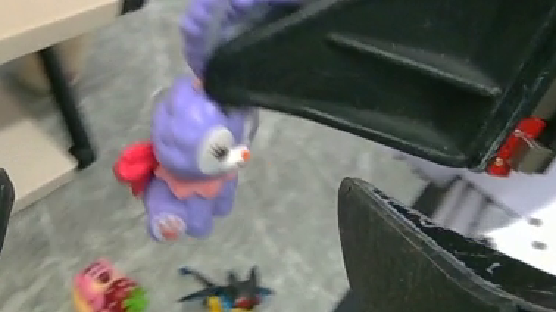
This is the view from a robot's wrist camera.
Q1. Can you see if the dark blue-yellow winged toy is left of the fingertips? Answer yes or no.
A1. no

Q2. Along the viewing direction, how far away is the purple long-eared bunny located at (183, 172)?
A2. approximately 16.6 centimetres

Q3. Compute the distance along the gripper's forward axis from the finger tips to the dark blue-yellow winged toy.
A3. approximately 11.5 centimetres

